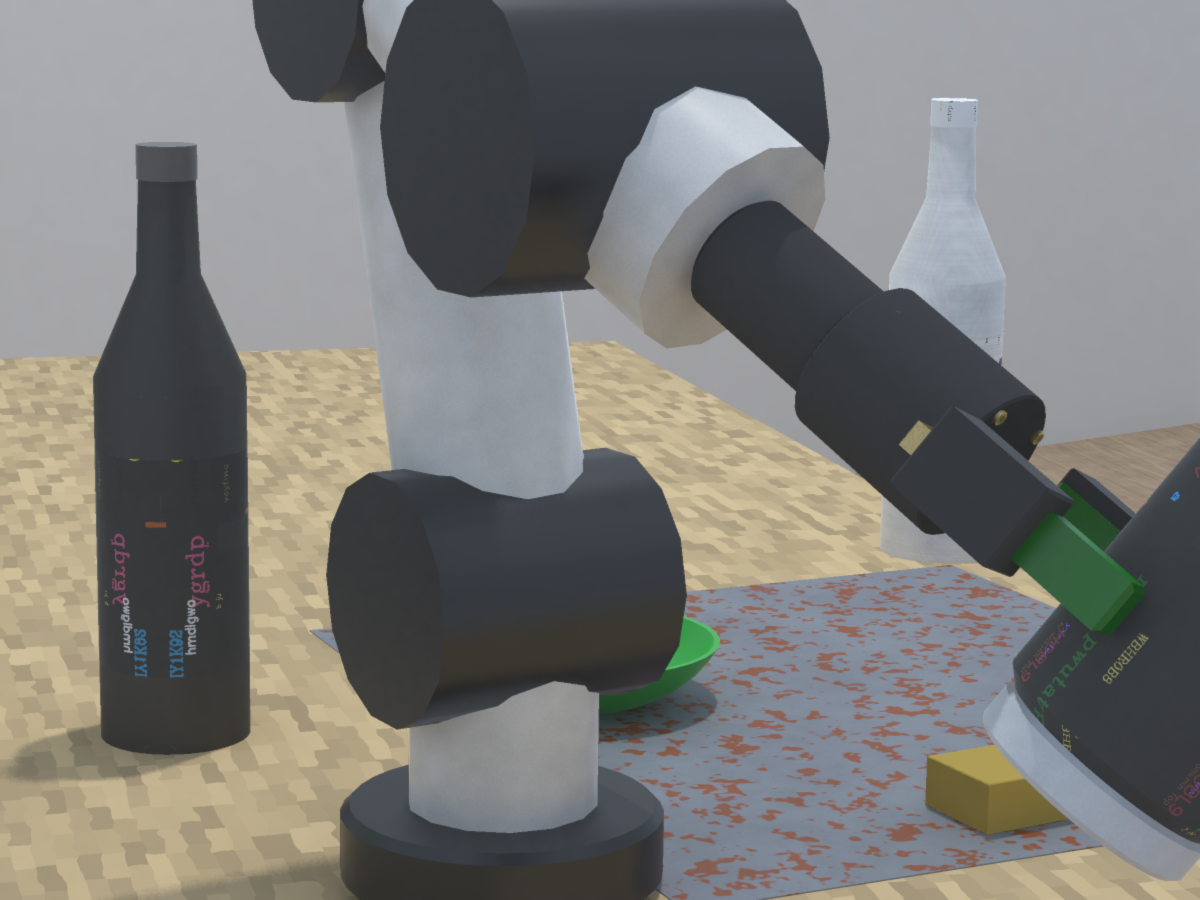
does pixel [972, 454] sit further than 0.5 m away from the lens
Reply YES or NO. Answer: YES
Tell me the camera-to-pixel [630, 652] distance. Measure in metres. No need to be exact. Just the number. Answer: 1.1
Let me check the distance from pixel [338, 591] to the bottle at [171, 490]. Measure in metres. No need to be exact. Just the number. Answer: 0.2
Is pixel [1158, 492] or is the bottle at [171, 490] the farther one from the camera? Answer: bottle at [171, 490]
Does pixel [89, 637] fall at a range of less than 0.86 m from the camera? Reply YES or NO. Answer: NO
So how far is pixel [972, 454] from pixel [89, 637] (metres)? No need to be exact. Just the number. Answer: 0.9
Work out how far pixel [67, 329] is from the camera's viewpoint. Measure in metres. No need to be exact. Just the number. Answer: 4.5
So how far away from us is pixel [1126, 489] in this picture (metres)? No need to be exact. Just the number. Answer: 5.5
